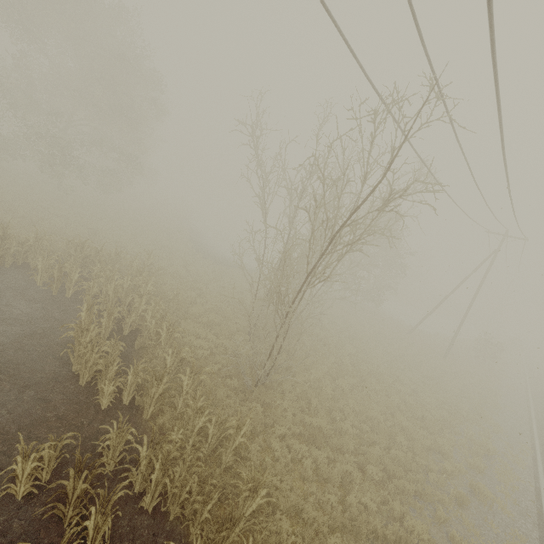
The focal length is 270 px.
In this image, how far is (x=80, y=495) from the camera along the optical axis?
16.4 ft

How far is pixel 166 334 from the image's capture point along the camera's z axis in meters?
9.98

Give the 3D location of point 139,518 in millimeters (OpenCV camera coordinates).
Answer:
(-2857, 5319, 5879)

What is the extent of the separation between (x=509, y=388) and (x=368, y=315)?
13.1 meters

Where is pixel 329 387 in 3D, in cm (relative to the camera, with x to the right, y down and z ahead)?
(259, 520, 1229)

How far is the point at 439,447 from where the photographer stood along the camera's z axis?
11.6m

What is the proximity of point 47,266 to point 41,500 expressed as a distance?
32.3 ft

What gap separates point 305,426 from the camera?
1019 centimetres

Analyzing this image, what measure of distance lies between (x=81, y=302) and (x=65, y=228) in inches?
432

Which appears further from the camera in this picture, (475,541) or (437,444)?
(437,444)

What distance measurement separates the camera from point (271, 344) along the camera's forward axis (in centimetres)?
1529

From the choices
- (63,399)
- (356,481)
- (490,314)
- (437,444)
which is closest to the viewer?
(63,399)

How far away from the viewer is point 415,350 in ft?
76.2

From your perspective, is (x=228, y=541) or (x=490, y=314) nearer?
(x=228, y=541)

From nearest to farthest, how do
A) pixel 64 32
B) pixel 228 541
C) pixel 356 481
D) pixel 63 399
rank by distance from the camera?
pixel 228 541 → pixel 63 399 → pixel 356 481 → pixel 64 32

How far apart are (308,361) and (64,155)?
24.1m

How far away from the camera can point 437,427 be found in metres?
13.1

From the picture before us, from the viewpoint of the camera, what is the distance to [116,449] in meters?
6.36

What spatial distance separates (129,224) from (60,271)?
1560 cm

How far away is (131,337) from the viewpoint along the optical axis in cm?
1137

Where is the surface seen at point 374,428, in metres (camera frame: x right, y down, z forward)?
(4.25, 6.50, 11.27)

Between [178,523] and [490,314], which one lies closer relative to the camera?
[178,523]
